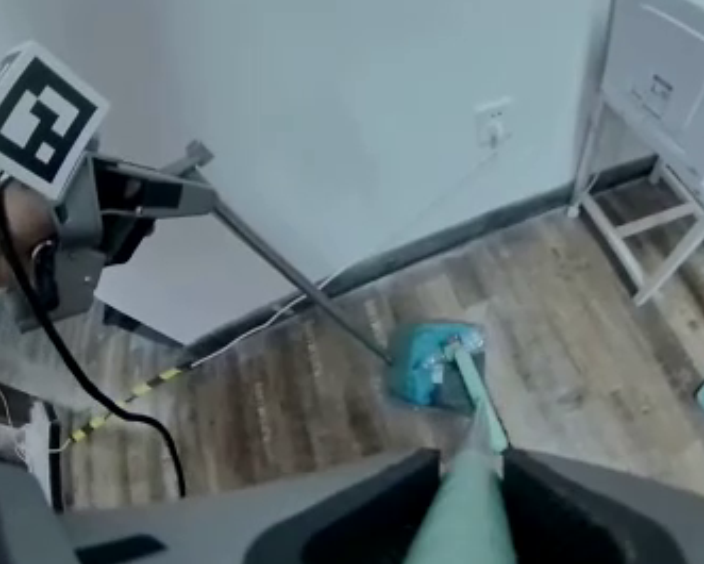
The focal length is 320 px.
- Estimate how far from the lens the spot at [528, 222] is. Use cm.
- I'd say 87.1 cm.
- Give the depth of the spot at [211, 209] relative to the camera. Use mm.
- Its depth is about 292 mm.
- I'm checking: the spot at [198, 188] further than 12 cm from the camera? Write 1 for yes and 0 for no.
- 1
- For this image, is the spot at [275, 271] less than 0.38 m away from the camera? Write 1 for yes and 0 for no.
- 0
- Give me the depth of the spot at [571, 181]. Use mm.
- 772 mm.
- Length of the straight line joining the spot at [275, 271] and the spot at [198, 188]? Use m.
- Estimated: 0.632 m.
